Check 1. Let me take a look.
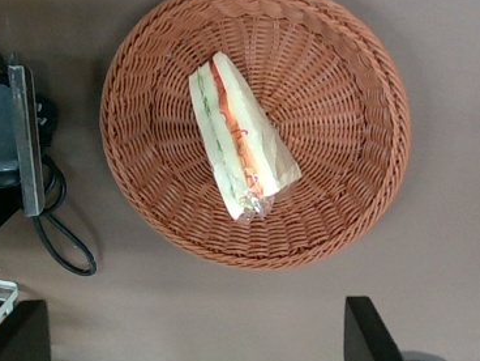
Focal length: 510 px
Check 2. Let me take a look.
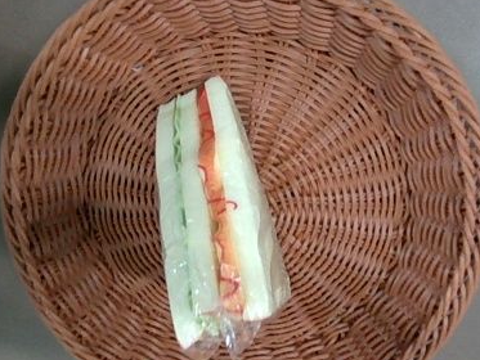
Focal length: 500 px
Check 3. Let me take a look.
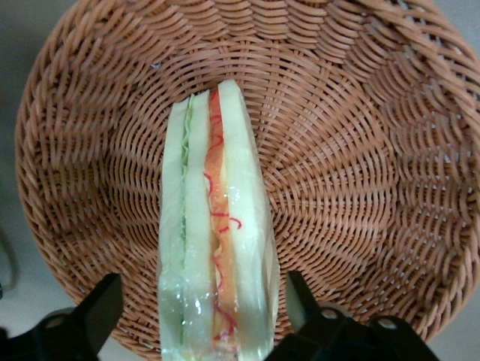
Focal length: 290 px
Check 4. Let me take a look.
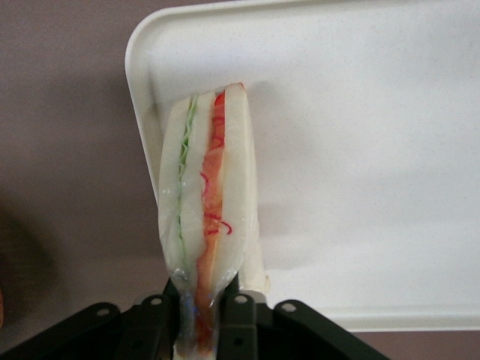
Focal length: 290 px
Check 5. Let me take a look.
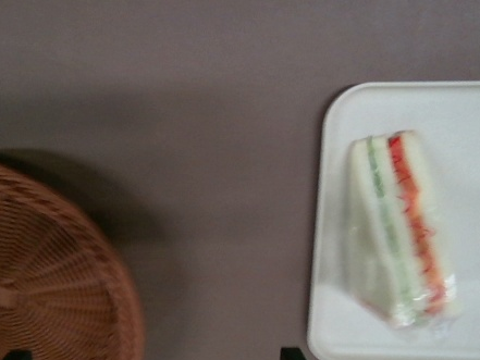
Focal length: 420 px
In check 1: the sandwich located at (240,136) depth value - 17 in.
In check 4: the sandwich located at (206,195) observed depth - 5 in.
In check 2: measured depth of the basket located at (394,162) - 13 in.
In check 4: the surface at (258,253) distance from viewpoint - 6 in.
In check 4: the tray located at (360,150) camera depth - 8 in.
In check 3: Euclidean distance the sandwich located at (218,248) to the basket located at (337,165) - 4 in.
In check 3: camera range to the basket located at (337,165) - 8 in.
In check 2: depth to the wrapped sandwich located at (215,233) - 10 in.
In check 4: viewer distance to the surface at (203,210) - 5 in.
